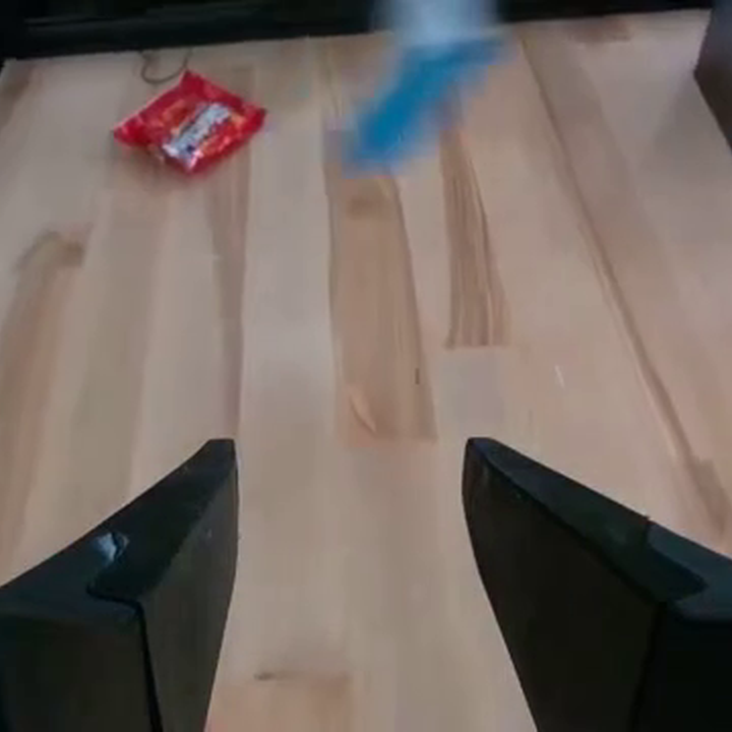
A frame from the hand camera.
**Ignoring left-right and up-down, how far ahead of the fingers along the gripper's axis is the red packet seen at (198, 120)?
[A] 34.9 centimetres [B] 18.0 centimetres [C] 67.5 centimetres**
A

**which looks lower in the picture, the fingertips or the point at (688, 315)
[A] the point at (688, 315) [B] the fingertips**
B

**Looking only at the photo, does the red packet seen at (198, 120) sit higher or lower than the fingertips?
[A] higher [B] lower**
A

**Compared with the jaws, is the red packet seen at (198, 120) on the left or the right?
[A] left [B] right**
A

